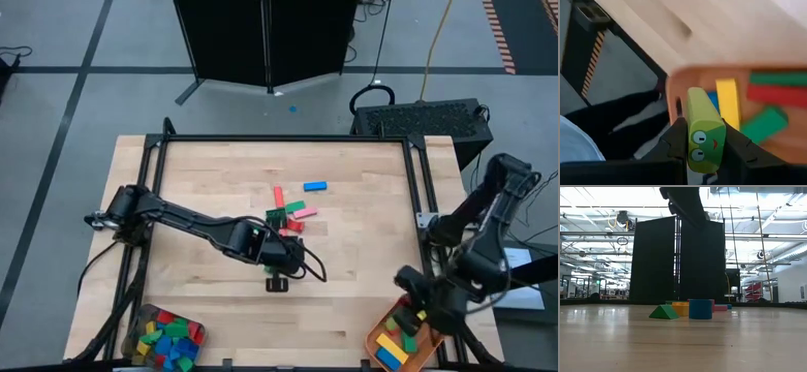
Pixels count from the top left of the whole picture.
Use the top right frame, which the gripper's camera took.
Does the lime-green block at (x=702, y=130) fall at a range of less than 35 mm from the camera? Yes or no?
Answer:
No
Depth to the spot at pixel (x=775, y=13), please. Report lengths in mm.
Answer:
Approximately 215 mm
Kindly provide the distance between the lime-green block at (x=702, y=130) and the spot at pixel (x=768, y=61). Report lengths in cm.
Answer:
Approximately 20 cm
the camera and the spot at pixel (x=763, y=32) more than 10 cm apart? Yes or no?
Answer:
Yes
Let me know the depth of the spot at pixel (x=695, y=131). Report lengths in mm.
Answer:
Approximately 75 mm
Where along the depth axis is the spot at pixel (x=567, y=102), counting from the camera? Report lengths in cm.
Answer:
Approximately 254 cm
